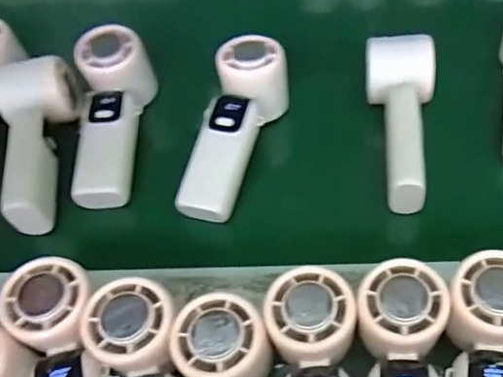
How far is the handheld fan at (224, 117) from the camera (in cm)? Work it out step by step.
Edge pixels: (264, 36), (212, 222)
True size ≈ 15.8 cm
Apparent size = √((264 - 212)² + (222 - 36)²) = 193 px
Focal length ≈ 540 px
Distance = focal length × true size / apparent size = 540 × 15.8 / 193 = 44.2 cm
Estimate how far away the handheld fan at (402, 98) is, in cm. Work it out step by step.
Edge pixels: (400, 35), (400, 214)
True size ≈ 14.4 cm
Apparent size = 214 - 35 = 179 px
Distance = focal length × true size / apparent size = 540 × 14.4 / 179 = 43.4 cm
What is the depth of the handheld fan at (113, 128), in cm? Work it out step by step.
Edge pixels: (116, 24), (113, 208)
True size ≈ 15.8 cm
Apparent size = √((116 - 113)² + (208 - 24)²) = 184 px
Distance = focal length × true size / apparent size = 540 × 15.8 / 184 = 46.4 cm
